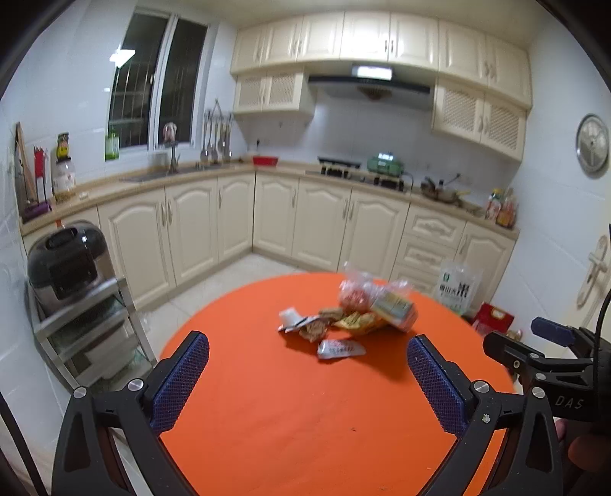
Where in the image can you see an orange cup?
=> This image doesn't seem to have an orange cup in it.
Point to the orange table, then give the depth in m.
=> column 306, row 420, 0.23 m
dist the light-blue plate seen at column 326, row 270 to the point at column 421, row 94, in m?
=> I can't answer that: there isn't a light-blue plate in the photo.
